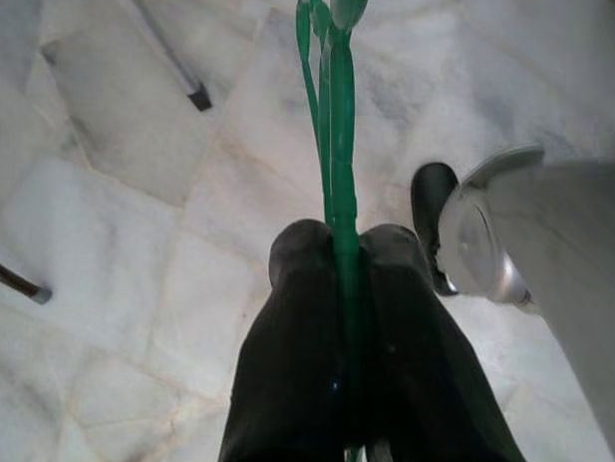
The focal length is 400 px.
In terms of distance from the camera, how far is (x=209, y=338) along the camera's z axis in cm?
64.1

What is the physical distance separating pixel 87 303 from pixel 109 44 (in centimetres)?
40.9

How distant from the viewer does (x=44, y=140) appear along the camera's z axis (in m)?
0.63

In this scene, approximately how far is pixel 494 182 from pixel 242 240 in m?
0.43

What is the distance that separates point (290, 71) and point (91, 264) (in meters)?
0.44

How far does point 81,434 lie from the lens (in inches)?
27.65

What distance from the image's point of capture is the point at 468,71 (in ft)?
1.80

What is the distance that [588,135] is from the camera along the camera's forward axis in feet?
1.78

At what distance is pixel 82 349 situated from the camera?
676 millimetres

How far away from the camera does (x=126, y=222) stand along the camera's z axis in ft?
2.07

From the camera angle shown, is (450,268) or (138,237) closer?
(450,268)

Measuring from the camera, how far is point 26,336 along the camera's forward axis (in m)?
0.69

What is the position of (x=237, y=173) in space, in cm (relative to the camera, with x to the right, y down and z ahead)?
(-10.4, -8.5, 59.6)

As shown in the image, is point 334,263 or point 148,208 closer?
point 334,263

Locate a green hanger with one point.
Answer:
(337, 118)

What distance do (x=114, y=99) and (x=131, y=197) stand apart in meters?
0.15

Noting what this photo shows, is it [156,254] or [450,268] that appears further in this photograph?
[156,254]

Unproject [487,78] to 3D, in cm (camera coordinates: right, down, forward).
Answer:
(24.9, -21.1, 54.7)
